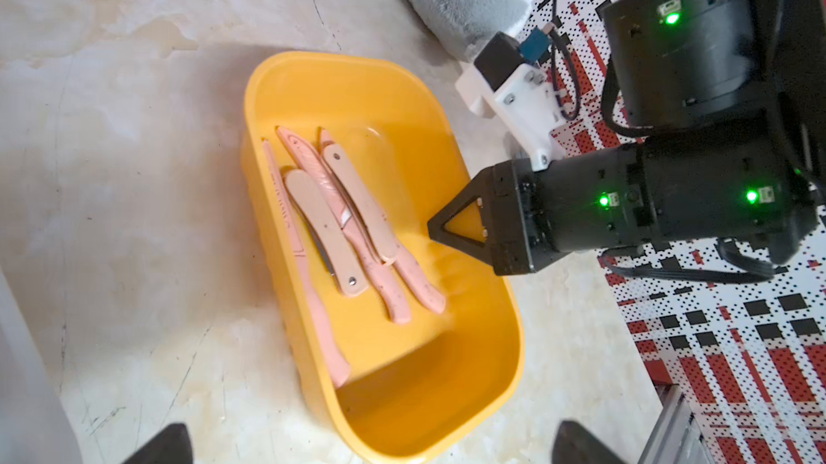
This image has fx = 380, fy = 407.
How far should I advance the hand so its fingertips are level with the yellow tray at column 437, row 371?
0.158 m along the approach axis.
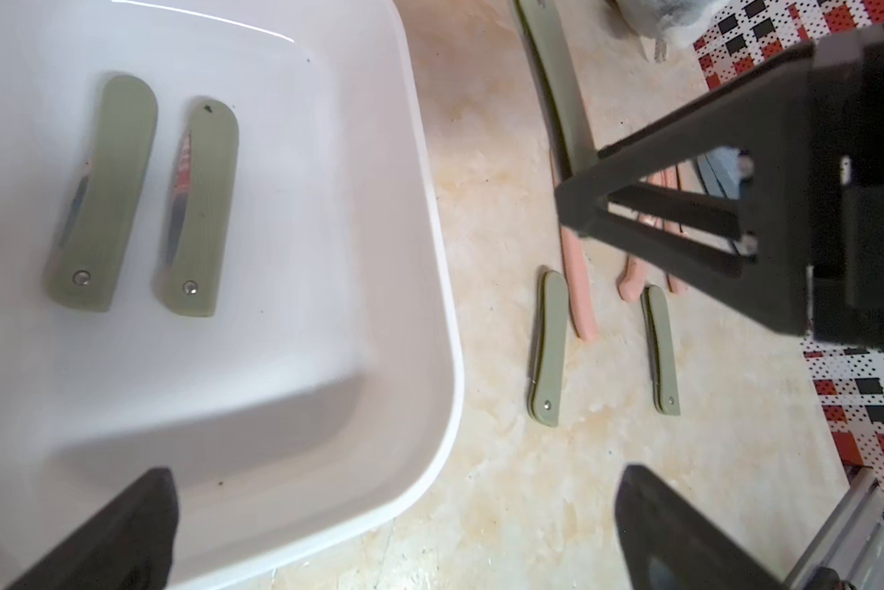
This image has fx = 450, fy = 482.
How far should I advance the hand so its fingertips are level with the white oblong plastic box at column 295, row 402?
0.098 m along the approach axis.
